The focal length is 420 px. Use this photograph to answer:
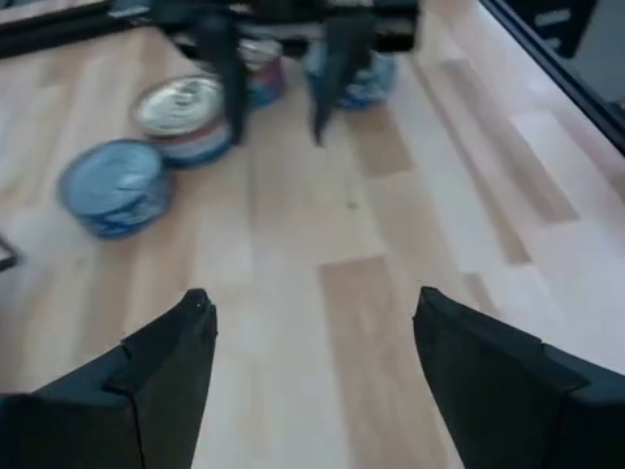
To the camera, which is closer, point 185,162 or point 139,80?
point 185,162

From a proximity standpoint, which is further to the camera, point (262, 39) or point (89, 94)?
point (89, 94)

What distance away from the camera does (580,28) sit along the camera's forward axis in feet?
2.16

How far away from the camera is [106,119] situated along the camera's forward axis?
43.3cm

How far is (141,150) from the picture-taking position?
0.34 metres

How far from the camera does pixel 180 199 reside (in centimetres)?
34.4

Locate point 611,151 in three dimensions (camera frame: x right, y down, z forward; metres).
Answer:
(0.216, -0.060, 0.325)

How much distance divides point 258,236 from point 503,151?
0.20 m

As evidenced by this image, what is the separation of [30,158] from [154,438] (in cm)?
44.5

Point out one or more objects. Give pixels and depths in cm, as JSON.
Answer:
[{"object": "shelf", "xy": [309, 319], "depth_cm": 26.6}]

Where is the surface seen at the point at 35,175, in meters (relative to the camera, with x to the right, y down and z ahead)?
(-0.270, -0.058, 0.386)

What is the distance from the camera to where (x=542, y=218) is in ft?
0.97

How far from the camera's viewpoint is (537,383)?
6.5cm

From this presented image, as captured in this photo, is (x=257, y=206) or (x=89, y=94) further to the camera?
(x=89, y=94)

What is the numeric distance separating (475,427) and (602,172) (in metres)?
0.30

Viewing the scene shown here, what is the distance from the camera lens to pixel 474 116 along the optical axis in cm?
36.6

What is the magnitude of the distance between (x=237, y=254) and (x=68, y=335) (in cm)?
12.9

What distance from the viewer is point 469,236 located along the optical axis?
292 millimetres
